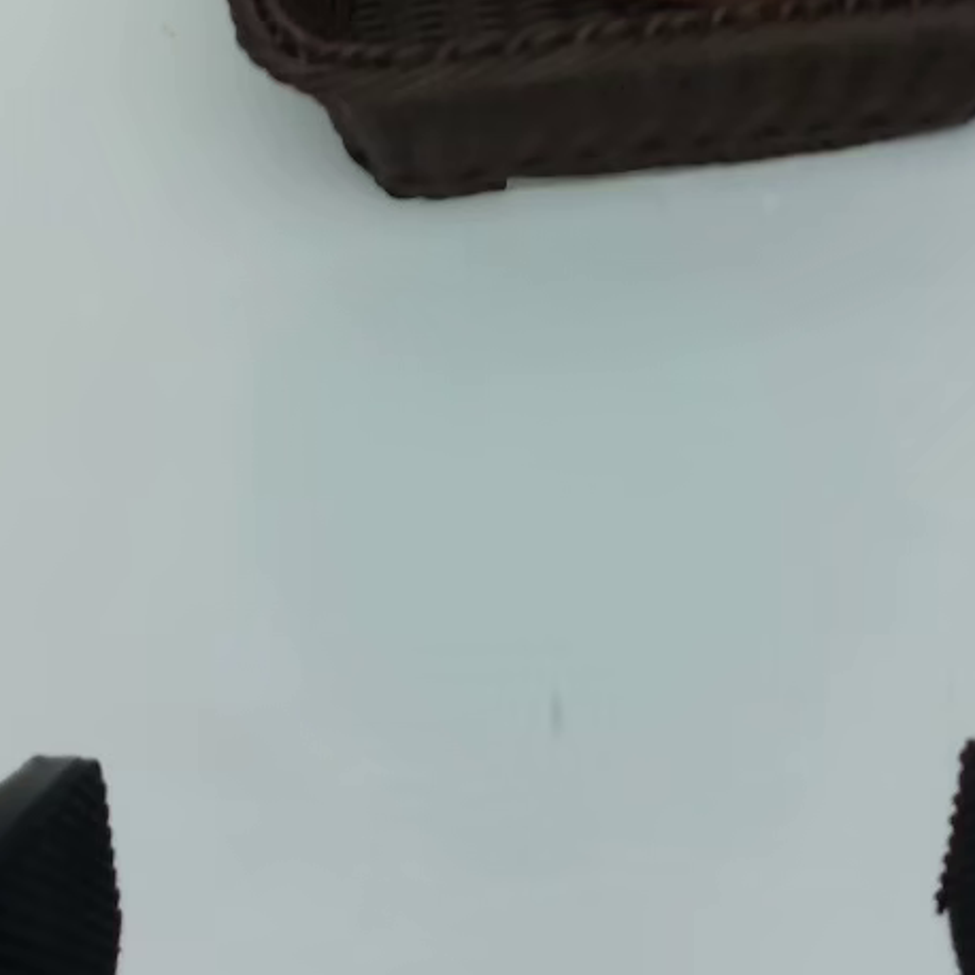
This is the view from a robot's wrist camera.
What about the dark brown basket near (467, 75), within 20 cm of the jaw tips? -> No.
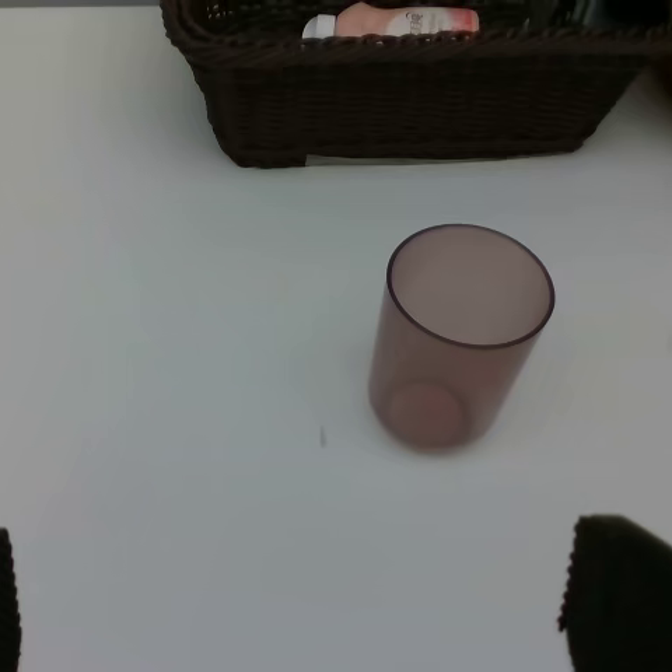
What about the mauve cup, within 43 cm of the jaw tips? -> Yes.
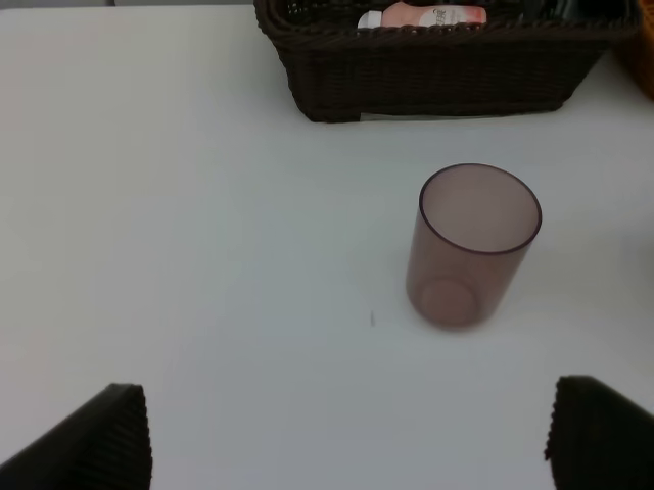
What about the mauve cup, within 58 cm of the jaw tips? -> Yes.
